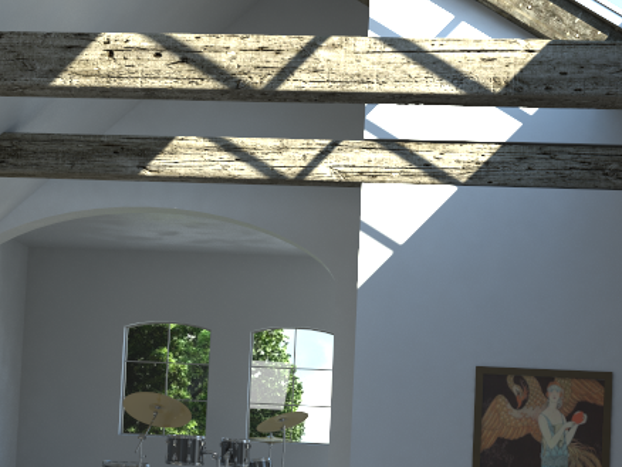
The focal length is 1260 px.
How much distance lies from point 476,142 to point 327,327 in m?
6.50

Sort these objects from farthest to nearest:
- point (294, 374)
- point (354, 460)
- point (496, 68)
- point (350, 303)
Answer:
point (294, 374), point (350, 303), point (354, 460), point (496, 68)

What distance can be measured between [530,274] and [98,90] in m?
2.84

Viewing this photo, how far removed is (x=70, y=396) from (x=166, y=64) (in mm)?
8843

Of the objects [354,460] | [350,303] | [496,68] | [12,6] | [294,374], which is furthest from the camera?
[294,374]

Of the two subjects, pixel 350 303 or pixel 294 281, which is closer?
pixel 350 303

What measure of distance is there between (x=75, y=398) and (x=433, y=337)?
24.2 feet

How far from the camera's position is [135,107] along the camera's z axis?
861 cm

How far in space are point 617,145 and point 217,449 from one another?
288 inches

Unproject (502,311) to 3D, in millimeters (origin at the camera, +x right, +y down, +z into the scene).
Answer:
(1053, 436, 7017)

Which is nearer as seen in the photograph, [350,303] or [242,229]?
[350,303]

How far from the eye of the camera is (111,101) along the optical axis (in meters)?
8.20

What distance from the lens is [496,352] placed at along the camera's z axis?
275 inches

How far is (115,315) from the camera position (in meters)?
13.6

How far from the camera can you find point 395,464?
6926 mm

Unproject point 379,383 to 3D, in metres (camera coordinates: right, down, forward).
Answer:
(0.38, 0.84, 6.99)

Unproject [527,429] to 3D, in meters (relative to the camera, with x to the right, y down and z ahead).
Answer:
(1.19, 1.08, 6.91)

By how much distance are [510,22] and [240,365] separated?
7.00 metres

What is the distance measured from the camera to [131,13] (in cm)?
727

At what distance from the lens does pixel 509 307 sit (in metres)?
7.02

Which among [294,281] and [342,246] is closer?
[342,246]

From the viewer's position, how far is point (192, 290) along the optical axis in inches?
536

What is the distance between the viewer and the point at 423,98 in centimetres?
527
